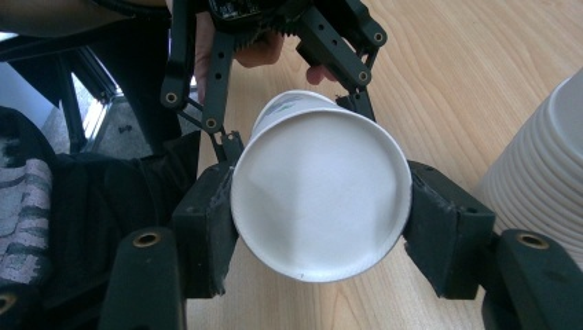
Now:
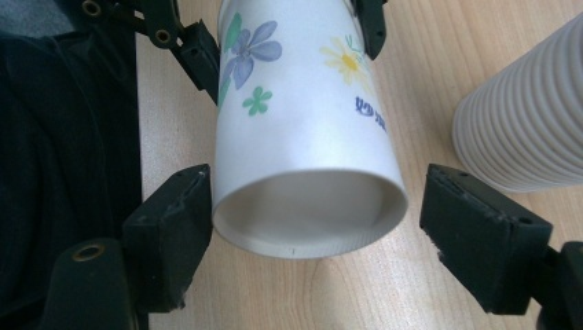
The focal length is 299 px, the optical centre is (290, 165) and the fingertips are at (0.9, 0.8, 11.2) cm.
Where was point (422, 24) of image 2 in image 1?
[425, 132]
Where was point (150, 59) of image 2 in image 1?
[205, 164]
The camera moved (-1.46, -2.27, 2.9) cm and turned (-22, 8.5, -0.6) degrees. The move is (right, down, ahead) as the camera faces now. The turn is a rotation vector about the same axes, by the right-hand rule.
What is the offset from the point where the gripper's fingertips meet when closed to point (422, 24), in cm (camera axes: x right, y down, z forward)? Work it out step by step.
Same point in image 1: (425, 132)
Lens distortion: small
With the camera's turn undone = (425, 132) rotated by (22, -8.5, 0.6) degrees = (388, 11)
Shift in x = 388 - 422 = -34 px
Pixels from centre = 388 - 290 = 98 px
Depth = (focal length * move right - pixels from centre * move ahead) / shift = (299 * (-1.46) - 98 * 2.9) / (-34) = (-436.54 - 284.2) / (-34) = -720.74 / (-34) = 21.2 cm
Right of the camera: about 9.5 cm
Down from the camera: about -10.1 cm
From the fingertips = (right, down, depth) - fingertips = (9.5, -10.1, 21.2) - (0.9, 0.8, 11.2) = (8.6, -10.9, 10.0) cm
Is that point where the fingertips would close? no
